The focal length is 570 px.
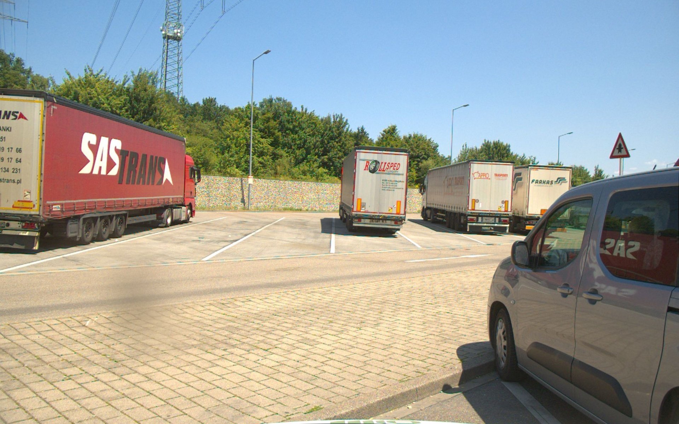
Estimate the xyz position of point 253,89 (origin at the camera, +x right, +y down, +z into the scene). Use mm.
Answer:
(-7657, -9525, 47758)

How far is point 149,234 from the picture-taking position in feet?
74.1

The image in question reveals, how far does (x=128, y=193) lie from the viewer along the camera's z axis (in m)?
20.6

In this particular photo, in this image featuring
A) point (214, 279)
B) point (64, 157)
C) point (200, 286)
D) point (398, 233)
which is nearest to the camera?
point (200, 286)

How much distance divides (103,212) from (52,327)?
13344 mm

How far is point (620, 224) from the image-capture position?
3537 mm

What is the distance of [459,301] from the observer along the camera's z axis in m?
8.75

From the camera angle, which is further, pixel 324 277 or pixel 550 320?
pixel 324 277

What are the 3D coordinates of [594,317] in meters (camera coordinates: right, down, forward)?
(1.57, 0.65, 3.58)

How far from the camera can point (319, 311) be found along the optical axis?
7.58 m

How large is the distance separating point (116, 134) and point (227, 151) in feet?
107

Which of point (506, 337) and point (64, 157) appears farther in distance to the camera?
point (64, 157)

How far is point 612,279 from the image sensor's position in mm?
3494

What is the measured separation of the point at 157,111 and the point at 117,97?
3.07 meters

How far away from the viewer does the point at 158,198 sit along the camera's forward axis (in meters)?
24.1

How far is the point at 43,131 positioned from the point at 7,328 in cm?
999

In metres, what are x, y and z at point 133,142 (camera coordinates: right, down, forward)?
(-7.74, -2.31, 20.90)

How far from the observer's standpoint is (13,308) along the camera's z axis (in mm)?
7860

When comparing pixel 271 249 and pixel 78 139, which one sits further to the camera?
pixel 271 249

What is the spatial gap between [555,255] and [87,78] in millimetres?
46176

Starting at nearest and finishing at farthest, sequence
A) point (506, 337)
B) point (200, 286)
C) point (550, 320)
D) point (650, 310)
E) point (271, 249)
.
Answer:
point (650, 310), point (550, 320), point (506, 337), point (200, 286), point (271, 249)

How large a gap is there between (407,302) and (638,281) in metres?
5.30

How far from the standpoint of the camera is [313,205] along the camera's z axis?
53823 mm
